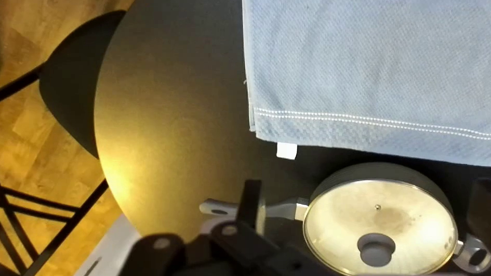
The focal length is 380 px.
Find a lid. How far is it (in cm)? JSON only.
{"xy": [379, 226], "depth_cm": 64.2}
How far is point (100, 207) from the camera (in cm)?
220.8
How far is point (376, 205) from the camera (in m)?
0.623
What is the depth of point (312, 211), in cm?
66.9
